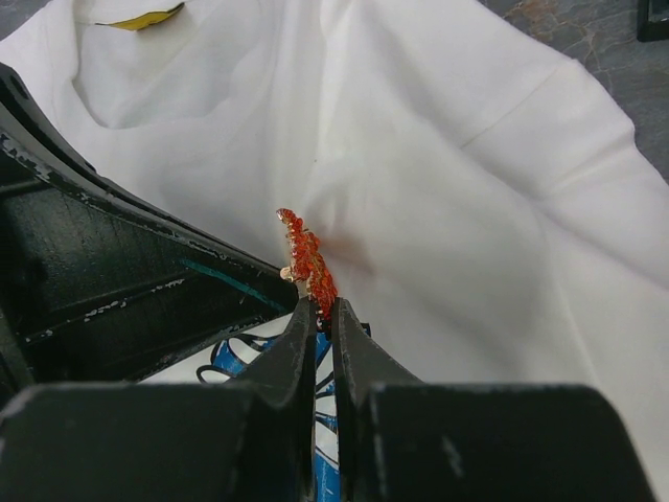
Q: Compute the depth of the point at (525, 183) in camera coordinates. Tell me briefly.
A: From where the picture was taken, the point at (525, 183) is about 14.1 cm away.
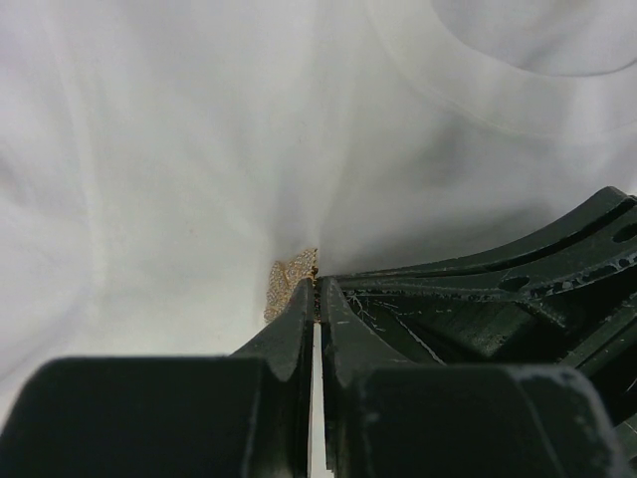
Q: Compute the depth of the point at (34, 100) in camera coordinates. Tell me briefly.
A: From where the picture was taken, the point at (34, 100) is about 15.4 cm away.
